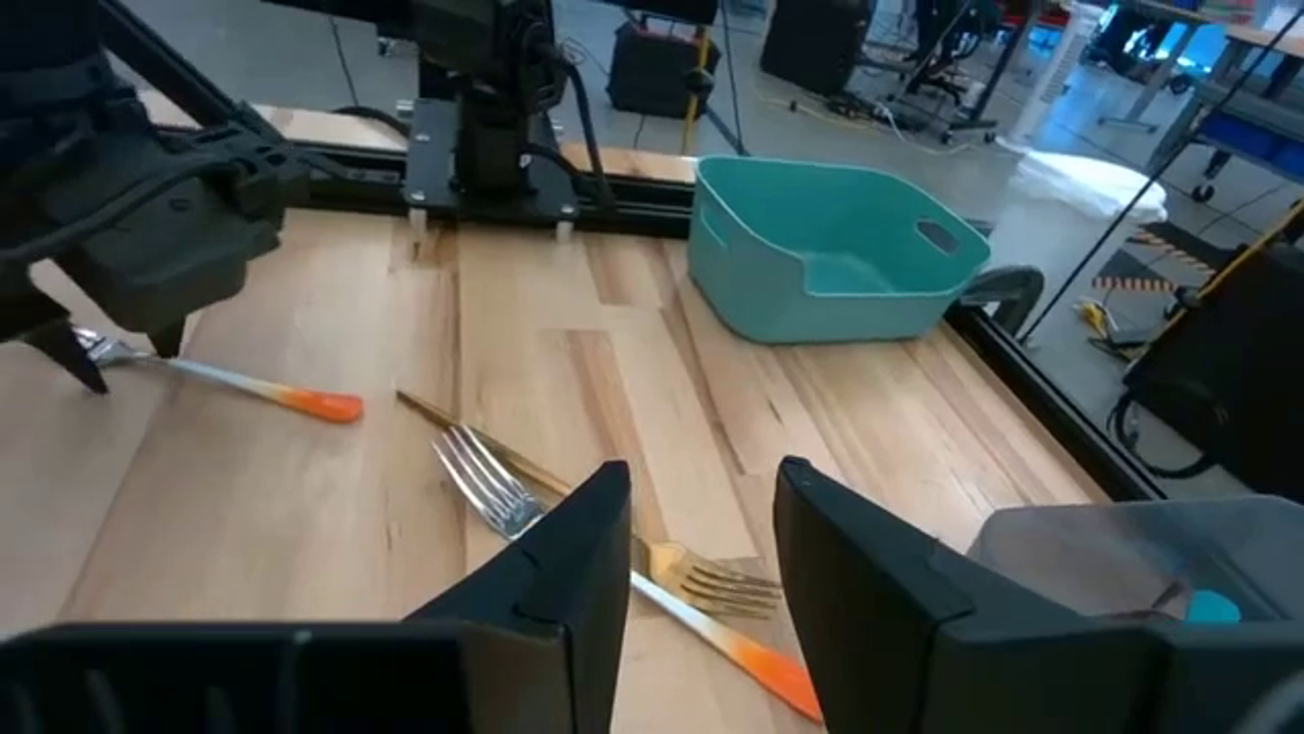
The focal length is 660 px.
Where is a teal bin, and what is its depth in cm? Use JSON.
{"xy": [836, 257], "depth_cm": 57.6}
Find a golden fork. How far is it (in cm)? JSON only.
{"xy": [726, 592], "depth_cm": 29.5}
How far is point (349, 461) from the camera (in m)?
0.306
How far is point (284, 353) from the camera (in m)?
0.350
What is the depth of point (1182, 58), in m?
3.977
